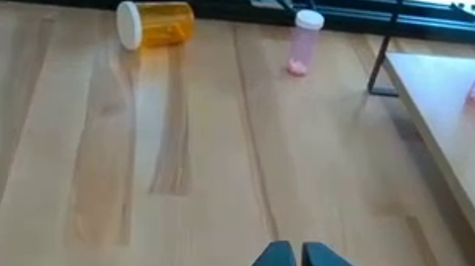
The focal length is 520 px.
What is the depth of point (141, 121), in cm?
43.7
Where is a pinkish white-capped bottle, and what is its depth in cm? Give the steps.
Position in the image: (309, 18)
Endpoints: (296, 75), (311, 12)
Size in pixels = sqrt((311 - 296)^2 + (75 - 12)^2) = 65 px
Physical size ≈ 6.4 cm
Distance = focal length * physical size / size in pixels = 520 * 6.4 / 65 = 51.2 cm
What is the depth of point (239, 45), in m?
0.557
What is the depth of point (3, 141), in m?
0.391
